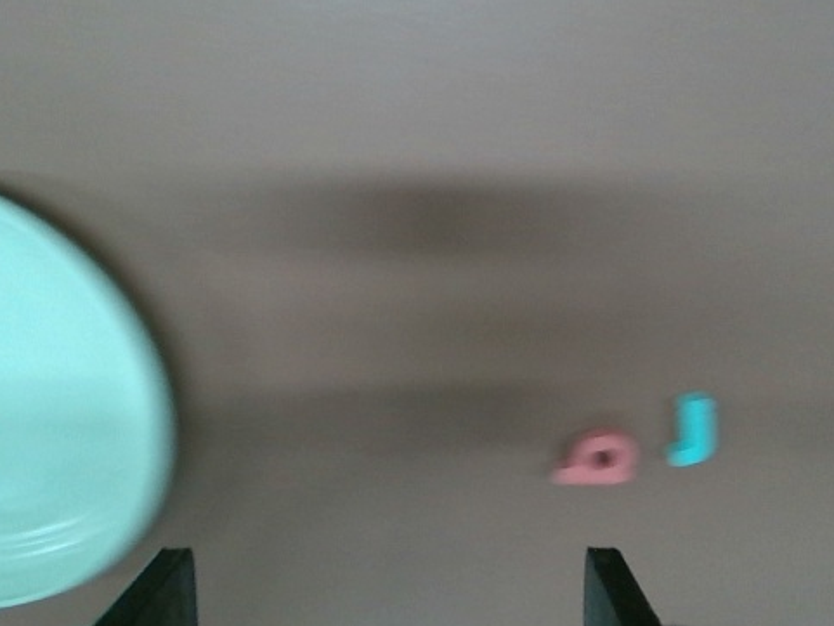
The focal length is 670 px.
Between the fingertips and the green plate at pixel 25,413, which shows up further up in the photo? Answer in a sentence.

In the photo, the green plate at pixel 25,413 appears further up.

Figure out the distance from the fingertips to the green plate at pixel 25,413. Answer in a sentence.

The distance separating the green plate at pixel 25,413 from the fingertips is 21.1 cm.

